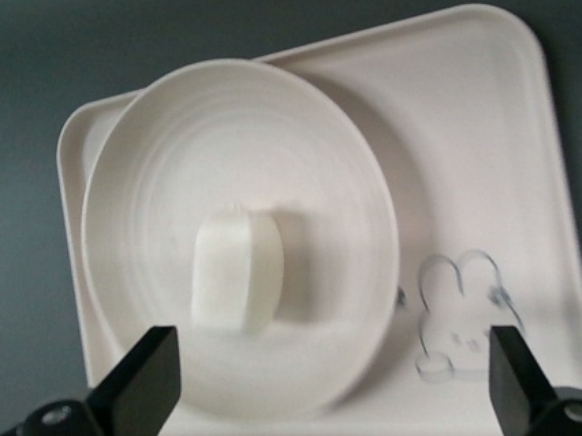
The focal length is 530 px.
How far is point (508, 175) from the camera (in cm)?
25.8
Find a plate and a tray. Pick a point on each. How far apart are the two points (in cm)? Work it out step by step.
Plate: at (164, 198), depth ~ 32.2 cm
Tray: at (492, 127), depth ~ 26.0 cm
Gap in the image plane ~ 18.8 cm
Depth gap = 32.2 - 26.0 = 6.2 cm
Total distance = sqrt(gap in the image plane**2 + depth gap**2) = sqrt(18.8**2 + 6.2**2) = 19.8 cm
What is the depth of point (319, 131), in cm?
29.2
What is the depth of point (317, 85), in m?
0.294
